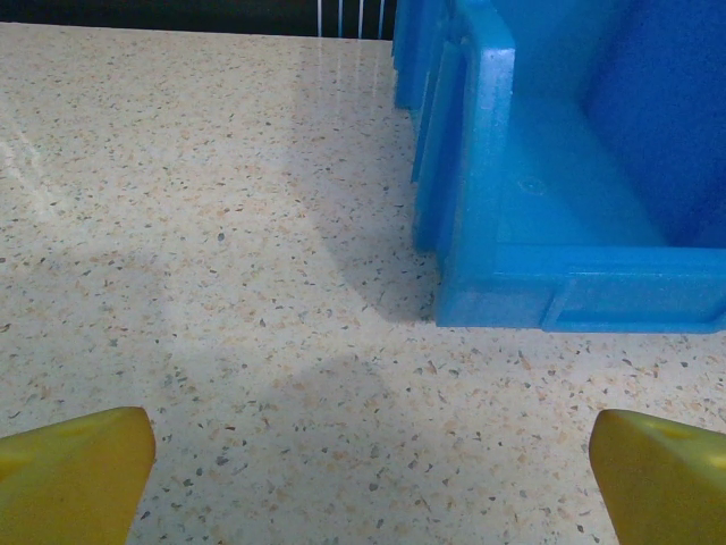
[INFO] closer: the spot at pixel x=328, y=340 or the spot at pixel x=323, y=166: The spot at pixel x=328, y=340.
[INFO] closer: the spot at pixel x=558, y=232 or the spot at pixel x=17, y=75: The spot at pixel x=558, y=232.
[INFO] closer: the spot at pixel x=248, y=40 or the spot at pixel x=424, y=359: The spot at pixel x=424, y=359.
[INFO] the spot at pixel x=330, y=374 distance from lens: 17.6cm.
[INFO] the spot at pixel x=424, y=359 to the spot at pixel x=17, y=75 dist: 34.6cm.
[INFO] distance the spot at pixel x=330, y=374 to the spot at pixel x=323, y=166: 13.6cm.
